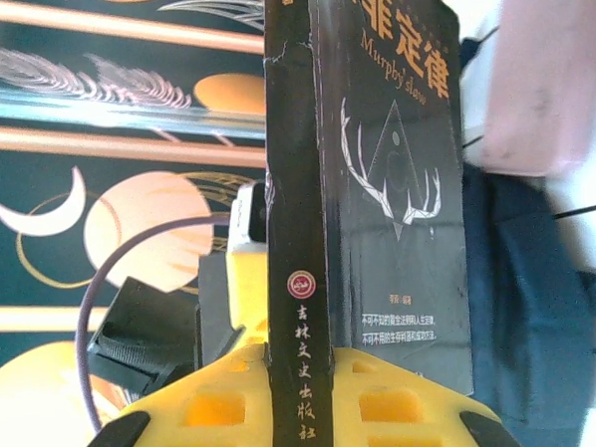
distance camera to the point at (213, 319): 17.6 cm
the point at (69, 362) distance from viewpoint: 72.6 cm
depth at the point at (174, 320): 27.6 cm
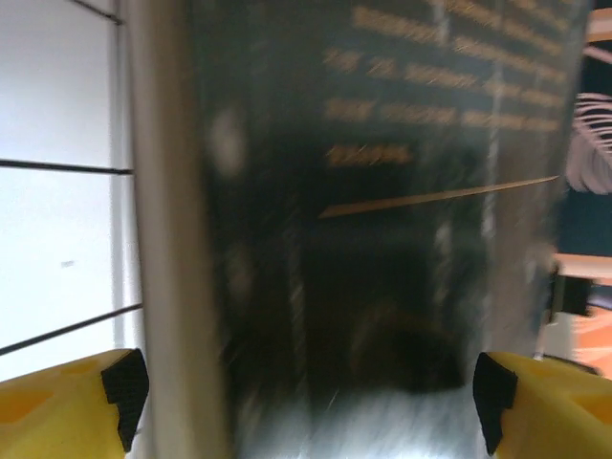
distance camera to the point at (582, 163): 55.9 cm
the point at (131, 419) distance from viewpoint: 8.8 cm
depth at the point at (576, 296): 22.8 cm
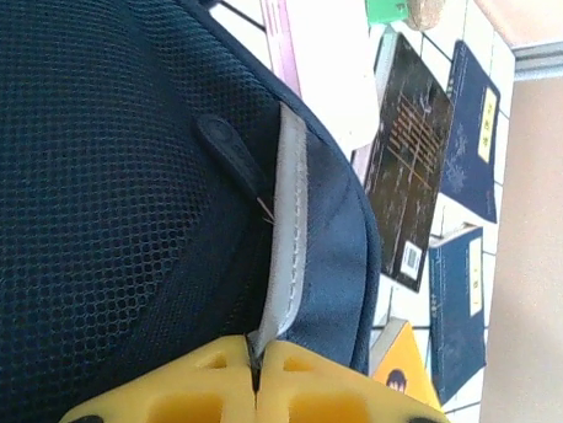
distance camera to the point at (421, 399): 51.2 cm
the point at (449, 31) distance from viewpoint: 55.5 cm
depth at the point at (327, 60): 33.5 cm
